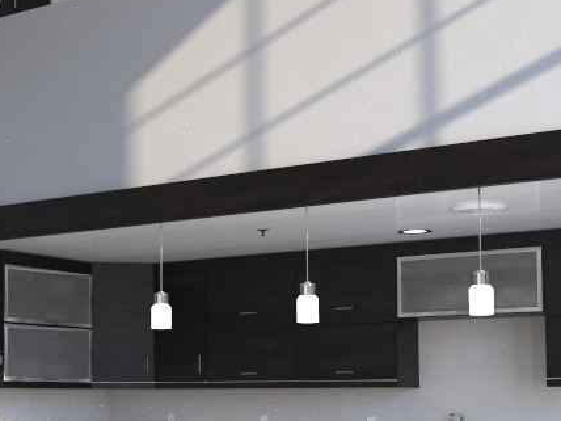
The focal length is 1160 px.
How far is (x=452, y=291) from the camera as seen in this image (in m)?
7.22

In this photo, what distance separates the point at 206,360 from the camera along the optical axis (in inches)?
318

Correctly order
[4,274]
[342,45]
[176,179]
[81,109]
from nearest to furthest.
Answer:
[342,45], [176,179], [81,109], [4,274]

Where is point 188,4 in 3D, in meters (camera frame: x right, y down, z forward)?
(-0.48, -1.04, 6.03)

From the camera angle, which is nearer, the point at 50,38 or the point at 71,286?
the point at 50,38

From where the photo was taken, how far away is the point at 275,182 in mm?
5588

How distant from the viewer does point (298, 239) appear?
287 inches

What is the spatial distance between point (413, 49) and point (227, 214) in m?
1.17

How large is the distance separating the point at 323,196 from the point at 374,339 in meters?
2.22

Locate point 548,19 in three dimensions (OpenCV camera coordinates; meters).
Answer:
(1.09, -0.78, 5.06)

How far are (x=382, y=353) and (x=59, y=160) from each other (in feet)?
8.00

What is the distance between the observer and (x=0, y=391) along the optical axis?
783 cm

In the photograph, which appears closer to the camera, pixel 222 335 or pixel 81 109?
pixel 81 109

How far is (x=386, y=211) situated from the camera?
6269 mm

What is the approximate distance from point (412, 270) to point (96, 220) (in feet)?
7.25

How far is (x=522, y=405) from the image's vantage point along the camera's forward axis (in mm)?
7259

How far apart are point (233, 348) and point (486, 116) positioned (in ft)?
11.0

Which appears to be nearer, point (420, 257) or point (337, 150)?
point (337, 150)

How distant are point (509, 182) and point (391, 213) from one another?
1338 millimetres

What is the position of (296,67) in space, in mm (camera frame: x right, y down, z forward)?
(71, -672, 5648)

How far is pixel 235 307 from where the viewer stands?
7997 millimetres

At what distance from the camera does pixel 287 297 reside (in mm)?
7802

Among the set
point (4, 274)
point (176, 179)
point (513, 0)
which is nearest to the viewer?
point (513, 0)
